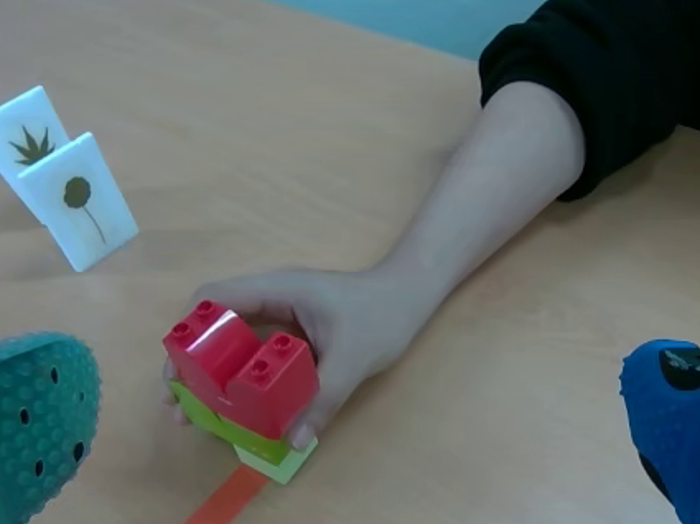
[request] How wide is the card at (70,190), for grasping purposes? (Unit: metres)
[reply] around 0.056m
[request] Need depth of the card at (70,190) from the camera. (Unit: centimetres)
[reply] around 44.3cm
